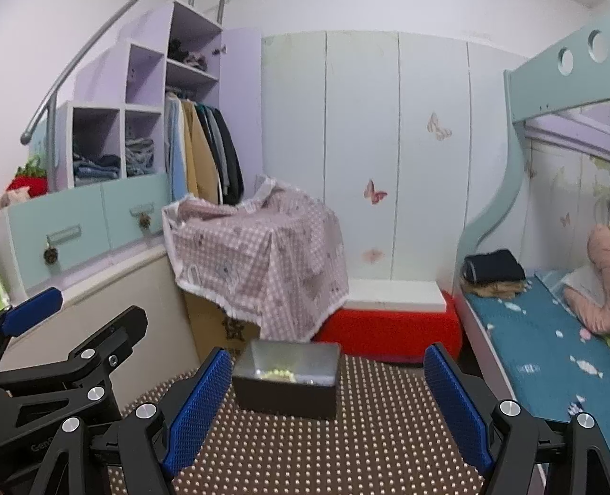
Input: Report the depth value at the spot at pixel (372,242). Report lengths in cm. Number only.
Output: 164.6
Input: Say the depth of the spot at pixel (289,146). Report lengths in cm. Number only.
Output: 160.3
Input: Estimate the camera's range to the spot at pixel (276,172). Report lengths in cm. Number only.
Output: 165.8
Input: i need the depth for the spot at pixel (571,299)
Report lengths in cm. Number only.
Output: 99.8
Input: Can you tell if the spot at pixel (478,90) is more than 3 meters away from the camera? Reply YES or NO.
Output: NO.
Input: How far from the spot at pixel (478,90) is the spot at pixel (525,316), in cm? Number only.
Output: 122.7
